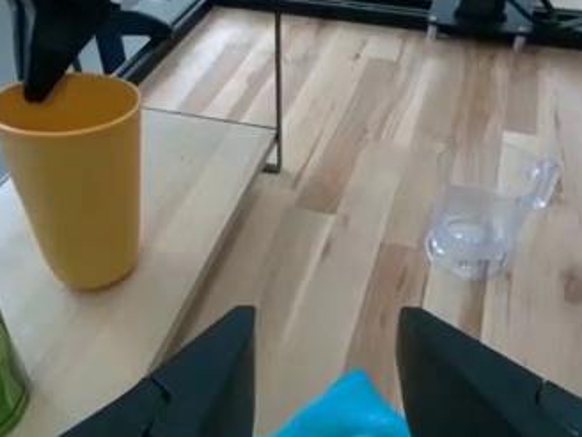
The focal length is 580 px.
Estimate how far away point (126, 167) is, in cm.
34.2
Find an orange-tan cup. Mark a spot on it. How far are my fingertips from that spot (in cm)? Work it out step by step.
Where the fingertips would meet: at (337, 336), depth ≈ 11.0 cm
Orange-tan cup: at (70, 139), depth ≈ 30.4 cm
Forward = object depth - fingertip depth = 30.4 - 11.0 = 19.4 cm
Right of the fingertips ≈ -12.4 cm
Down from the fingertips ≈ -7.0 cm
Straight-line distance = sqrt(forward^2 + right^2 + down^2) = sqrt(19.4^2 + (-12.4)^2 + (-7.0)^2) = 24.1 cm
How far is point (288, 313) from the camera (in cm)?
43.7
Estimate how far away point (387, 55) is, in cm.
72.2
